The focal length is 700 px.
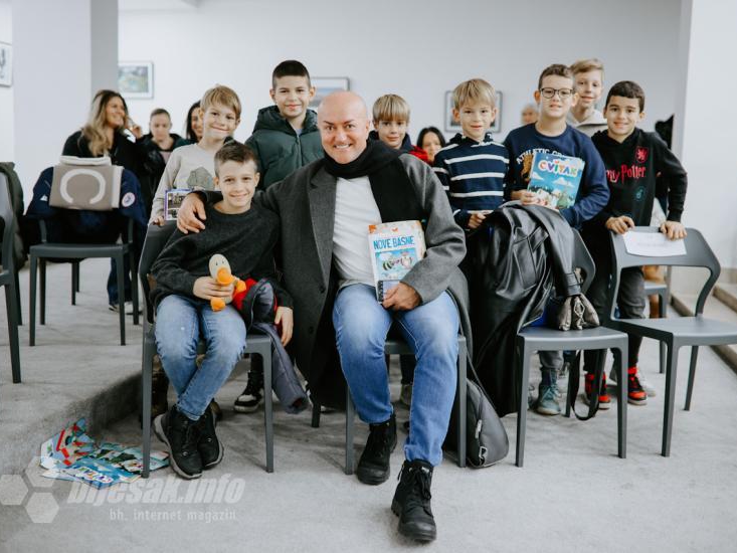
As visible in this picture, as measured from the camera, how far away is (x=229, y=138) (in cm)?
310

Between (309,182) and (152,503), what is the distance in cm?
114

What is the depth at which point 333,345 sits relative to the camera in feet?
7.78

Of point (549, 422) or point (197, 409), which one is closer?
point (197, 409)

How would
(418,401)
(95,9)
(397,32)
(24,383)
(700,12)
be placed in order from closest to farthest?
1. (418,401)
2. (24,383)
3. (700,12)
4. (95,9)
5. (397,32)

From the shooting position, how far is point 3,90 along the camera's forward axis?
9.55 m

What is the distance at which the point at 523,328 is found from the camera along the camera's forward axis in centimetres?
246

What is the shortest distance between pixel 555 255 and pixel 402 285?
611 mm

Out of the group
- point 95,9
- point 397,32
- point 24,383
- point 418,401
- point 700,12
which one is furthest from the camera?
point 397,32

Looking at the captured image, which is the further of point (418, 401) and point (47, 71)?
point (47, 71)

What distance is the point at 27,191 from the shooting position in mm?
6485

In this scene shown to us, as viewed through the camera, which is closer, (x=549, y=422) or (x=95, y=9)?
(x=549, y=422)

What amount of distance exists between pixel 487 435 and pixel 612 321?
748 mm

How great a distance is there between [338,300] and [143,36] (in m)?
8.19

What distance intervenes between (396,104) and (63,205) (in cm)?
175

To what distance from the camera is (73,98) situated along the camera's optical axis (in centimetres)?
614

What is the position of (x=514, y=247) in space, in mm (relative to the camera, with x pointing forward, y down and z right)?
(2455, -100, 509)

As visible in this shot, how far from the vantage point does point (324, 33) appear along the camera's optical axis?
892 cm

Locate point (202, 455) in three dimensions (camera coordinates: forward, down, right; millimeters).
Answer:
(2260, 578, -534)

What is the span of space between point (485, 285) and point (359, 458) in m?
0.74

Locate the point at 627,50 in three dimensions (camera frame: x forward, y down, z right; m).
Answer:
(8.32, -2.67, 3.07)

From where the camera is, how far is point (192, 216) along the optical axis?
7.60 feet

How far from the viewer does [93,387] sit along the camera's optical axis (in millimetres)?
2651
